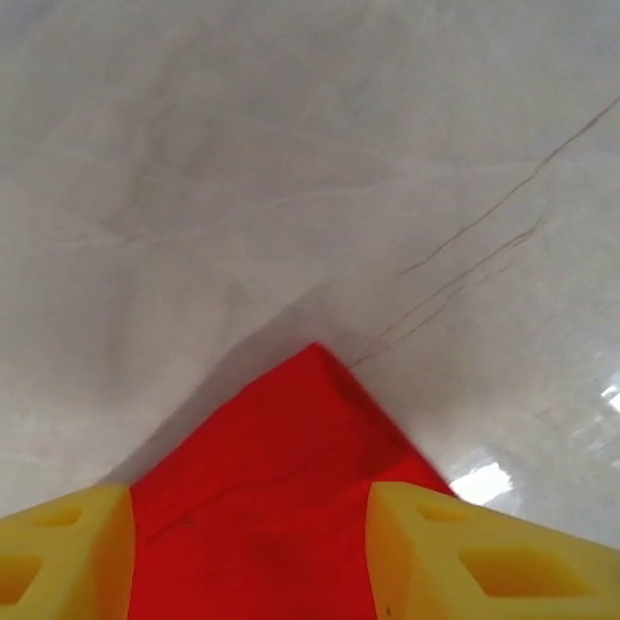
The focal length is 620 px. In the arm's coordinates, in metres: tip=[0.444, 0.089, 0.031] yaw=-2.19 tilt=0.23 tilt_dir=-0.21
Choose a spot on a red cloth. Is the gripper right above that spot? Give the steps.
Red cloth: at (250, 516)
Going straight down, the gripper lands at: (254, 470)
Gap right in the image ≈ -0.001 m
Gap up in the image ≈ -0.009 m
Image right, in the arm's axes = (cos(yaw), sin(yaw)) = (cos(-2.19), sin(-2.19)) = (-0.580, -0.814)
Image up, in the arm's axes = (-sin(yaw), cos(yaw)) = (0.814, -0.580)
Move = gap right × image right + gap up × image up = -0.001 × (-0.580, -0.814) + (-0.009) × (0.814, -0.580) = (-0.007, 0.006) m
Goal = tip + move = (0.444, 0.089) + (-0.007, 0.006) = (0.437, 0.095) m
Distance to move = √((-0.007)² + 0.006²) = 0.009 m
Lined up (within 0.02 m)? 0.009 < 0.02, so yes
